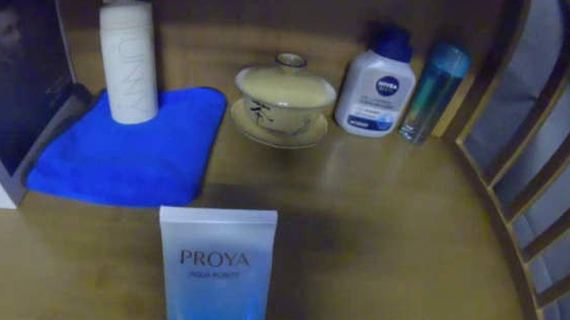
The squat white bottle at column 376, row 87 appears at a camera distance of 0.312 metres.
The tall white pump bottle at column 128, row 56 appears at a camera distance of 0.253 metres.
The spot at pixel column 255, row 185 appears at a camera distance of 0.259 metres.
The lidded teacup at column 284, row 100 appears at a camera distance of 0.283 metres.
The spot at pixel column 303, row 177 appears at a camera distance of 0.275 metres.
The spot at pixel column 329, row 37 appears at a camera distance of 0.323 metres.
